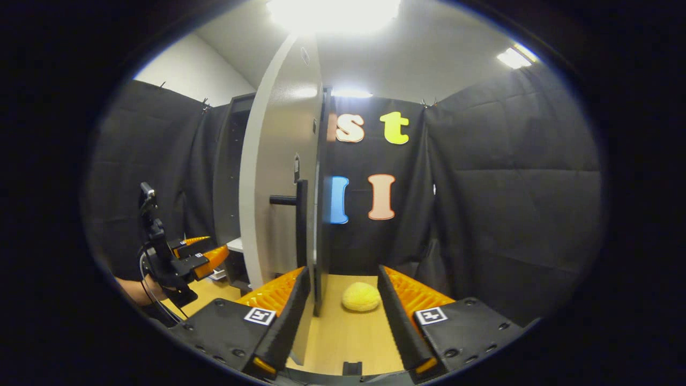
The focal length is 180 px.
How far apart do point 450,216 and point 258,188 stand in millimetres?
936

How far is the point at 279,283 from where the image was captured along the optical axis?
0.335ft

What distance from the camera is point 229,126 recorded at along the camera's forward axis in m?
0.45

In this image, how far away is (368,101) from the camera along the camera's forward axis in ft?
3.48

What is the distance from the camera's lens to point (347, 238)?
1.00 m

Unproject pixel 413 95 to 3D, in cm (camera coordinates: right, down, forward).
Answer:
(57.4, -95.1, 110.7)

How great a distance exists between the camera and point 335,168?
1.01 meters

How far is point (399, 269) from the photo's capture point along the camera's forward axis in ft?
3.20

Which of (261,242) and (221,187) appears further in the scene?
(221,187)

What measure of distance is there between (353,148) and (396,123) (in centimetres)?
38.9

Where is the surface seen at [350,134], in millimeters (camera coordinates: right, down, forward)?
(39, -448, 1026)

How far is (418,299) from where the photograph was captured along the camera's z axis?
0.251ft

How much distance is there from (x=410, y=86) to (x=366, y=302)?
1655mm

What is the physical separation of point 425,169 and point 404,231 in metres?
0.47

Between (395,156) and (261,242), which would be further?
(395,156)

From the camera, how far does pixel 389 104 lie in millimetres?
1068

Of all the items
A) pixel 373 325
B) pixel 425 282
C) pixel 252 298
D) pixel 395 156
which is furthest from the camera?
pixel 395 156

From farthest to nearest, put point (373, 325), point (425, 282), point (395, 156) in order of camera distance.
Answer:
point (395, 156) > point (425, 282) > point (373, 325)

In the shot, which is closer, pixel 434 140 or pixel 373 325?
pixel 373 325

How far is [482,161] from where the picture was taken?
58.4cm

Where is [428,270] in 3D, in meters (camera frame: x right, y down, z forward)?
(0.503, 0.497, 0.850)

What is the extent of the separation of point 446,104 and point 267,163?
1203 millimetres

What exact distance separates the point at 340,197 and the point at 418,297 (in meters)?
0.88
